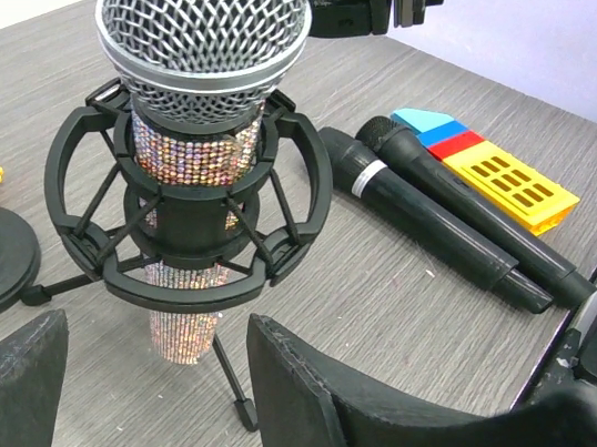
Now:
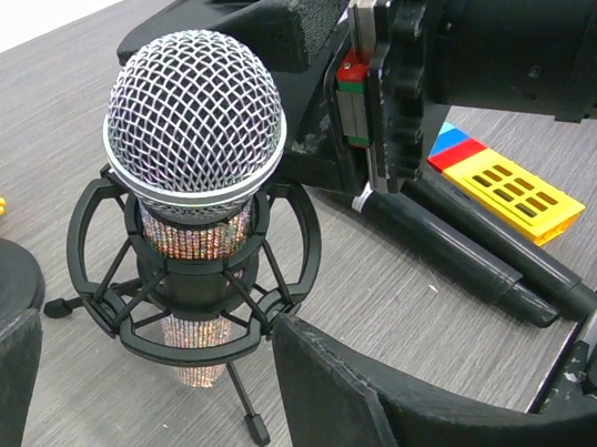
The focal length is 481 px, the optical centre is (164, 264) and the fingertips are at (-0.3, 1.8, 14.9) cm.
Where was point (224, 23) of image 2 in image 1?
out of view
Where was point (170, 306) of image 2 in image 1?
[160, 250]
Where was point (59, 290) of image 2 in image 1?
[52, 262]
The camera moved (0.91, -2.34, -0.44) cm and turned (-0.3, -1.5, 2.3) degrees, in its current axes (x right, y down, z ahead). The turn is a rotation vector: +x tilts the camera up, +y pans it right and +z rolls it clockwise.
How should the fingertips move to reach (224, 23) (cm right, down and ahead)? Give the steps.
Same point in image 1: out of view, so can't triangulate
Depth by eye ≈ 13.7 cm
Right of the camera = (x - centre x) · depth / focal length = (224 - 164) · 13.7 / 481 = 1.7 cm
Down from the camera = (y - centre y) · depth / focal length = (23 - 264) · 13.7 / 481 = -6.9 cm
From the fingertips = (right, down, depth) - fingertips = (1.7, -6.9, 13.7) - (-0.3, 1.8, 14.9) = (2.0, -8.7, -1.2) cm
Would closing now pinch that exact spot? no
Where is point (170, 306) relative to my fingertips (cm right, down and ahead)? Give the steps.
Same point in image 1: (160, 250)
Lens distortion: small
Without the rotation = (160, 250) rotated by (0.3, 1.5, -2.3) degrees = (172, 247)
Shift in y = 247 - 306 = -59 px
Pixels from centre = 247 - 264 = -17 px
Depth = (focal length · move down - pixels from centre · move ahead) / shift = (481 · (-2.34) - (-17) · (-0.44)) / (-59) = (-1125.54 - 7.48) / (-59) = -1133.02 / (-59) = 19.2 cm
Right of the camera = (x - centre x) · depth / focal length = (170 - 164) · 19.2 / 481 = 0.2 cm
Down from the camera = (y - centre y) · depth / focal length = (306 - 264) · 19.2 / 481 = 1.7 cm
From the fingertips = (right, down, depth) - fingertips = (0.2, 1.7, 19.2) - (-0.3, 1.8, 14.9) = (0.5, -0.1, 4.3) cm
Would closing now pinch that exact spot? no
